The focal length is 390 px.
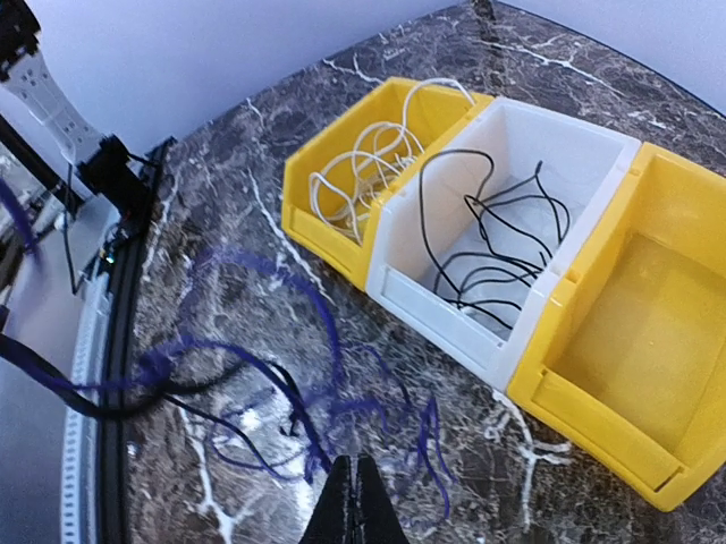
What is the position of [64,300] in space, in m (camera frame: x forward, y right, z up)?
(0.523, -0.479, -0.047)

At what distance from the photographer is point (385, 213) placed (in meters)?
0.25

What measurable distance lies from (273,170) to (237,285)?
174 mm

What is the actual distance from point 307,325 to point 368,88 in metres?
0.37

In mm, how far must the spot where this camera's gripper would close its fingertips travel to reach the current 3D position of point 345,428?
168

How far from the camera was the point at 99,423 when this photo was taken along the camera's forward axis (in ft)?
1.11

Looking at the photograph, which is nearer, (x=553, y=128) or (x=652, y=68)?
(x=553, y=128)

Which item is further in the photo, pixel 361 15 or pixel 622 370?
pixel 361 15

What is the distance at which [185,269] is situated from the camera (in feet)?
1.40

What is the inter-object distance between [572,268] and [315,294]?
0.700 ft

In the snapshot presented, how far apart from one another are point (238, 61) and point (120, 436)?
66.3 cm

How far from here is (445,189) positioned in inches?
10.42

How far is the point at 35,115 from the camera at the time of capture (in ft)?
1.16

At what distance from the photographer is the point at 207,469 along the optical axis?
0.27 m

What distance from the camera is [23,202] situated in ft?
3.39

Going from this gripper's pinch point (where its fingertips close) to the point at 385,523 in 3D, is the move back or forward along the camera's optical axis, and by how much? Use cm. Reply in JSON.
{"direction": "back", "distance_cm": 3.1}

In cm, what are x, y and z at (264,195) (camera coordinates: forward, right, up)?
(44.9, -10.4, 9.2)

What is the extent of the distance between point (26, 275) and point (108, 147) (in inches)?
19.03

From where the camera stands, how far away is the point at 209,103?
2.302 ft

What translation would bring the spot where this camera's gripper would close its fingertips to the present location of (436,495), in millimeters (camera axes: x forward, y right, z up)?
(111, 50, -83)

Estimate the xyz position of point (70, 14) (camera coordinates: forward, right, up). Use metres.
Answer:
(0.470, -0.516, 0.474)

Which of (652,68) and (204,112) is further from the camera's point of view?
(204,112)

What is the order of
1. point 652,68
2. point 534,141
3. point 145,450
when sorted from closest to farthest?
1. point 534,141
2. point 145,450
3. point 652,68

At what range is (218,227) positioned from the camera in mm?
448

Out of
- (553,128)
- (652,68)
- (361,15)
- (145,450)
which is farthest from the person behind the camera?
(361,15)

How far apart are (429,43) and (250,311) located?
1.639 ft

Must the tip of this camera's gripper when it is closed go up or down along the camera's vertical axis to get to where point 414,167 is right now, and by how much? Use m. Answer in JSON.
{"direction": "up", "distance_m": 0.124}
